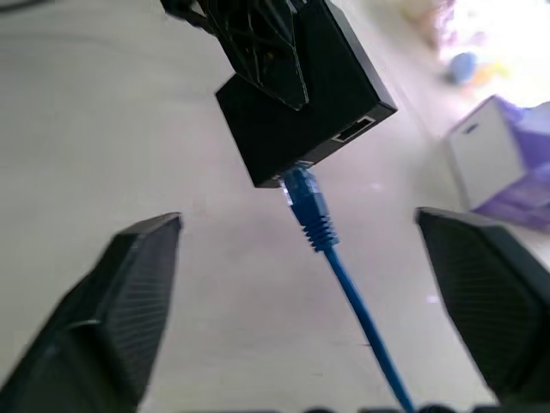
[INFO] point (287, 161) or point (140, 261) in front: Point (140, 261)
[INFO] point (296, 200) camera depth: 135 mm
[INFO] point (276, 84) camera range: 132 mm
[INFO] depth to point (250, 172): 148 mm
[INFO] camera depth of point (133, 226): 86 mm
